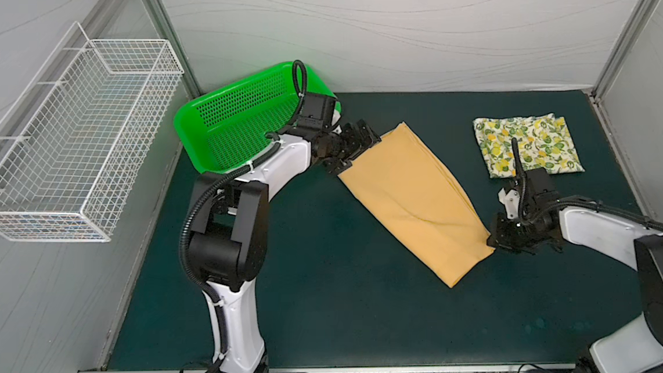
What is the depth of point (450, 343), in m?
0.808
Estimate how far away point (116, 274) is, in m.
0.892
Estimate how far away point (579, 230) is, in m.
0.645
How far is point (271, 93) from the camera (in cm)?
119.4
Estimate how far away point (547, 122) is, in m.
1.144
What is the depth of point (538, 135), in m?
1.123
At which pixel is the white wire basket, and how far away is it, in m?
(93, 117), 0.756 m
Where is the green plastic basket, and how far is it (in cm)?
(225, 129), 114.3 cm
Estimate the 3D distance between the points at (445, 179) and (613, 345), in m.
0.493
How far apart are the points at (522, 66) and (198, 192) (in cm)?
97.6
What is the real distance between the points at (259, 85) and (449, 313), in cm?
75.1
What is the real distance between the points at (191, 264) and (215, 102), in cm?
66.7
